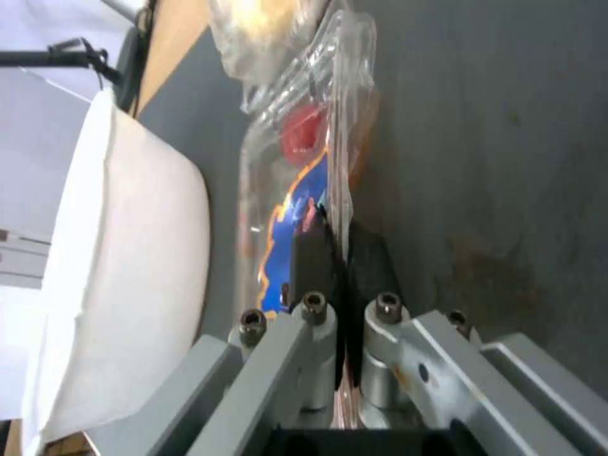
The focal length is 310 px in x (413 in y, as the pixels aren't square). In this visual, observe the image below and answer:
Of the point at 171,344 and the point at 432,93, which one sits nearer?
the point at 432,93

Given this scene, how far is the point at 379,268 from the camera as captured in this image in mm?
109

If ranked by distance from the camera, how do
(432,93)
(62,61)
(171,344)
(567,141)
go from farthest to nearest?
(62,61) > (171,344) > (432,93) > (567,141)

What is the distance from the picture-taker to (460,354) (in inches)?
2.79

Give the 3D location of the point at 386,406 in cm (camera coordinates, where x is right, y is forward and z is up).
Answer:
(2.5, 9.5, -4.2)

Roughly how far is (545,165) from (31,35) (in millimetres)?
1101

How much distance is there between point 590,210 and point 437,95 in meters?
0.08

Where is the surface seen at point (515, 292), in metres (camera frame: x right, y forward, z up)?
(0.082, 0.120, -0.019)

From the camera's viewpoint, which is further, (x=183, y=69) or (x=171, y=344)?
(x=183, y=69)

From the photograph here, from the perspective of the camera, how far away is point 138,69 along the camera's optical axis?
62.4 centimetres

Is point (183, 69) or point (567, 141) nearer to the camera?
point (567, 141)

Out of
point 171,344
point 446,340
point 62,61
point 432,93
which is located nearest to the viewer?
point 446,340

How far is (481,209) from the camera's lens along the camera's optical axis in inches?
5.32

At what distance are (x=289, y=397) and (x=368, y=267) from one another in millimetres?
48

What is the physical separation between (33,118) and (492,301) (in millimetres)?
1204

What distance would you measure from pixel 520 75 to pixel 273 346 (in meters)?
0.14

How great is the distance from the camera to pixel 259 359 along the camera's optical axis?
7.3 centimetres

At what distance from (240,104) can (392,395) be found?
0.24m

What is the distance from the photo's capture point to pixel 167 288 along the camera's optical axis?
0.759ft

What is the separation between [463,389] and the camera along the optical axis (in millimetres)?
65

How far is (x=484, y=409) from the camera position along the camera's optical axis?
6.0 centimetres

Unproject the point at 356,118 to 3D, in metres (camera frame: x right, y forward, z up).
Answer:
(0.024, 0.144, 0.038)

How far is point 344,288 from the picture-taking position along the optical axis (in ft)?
0.37
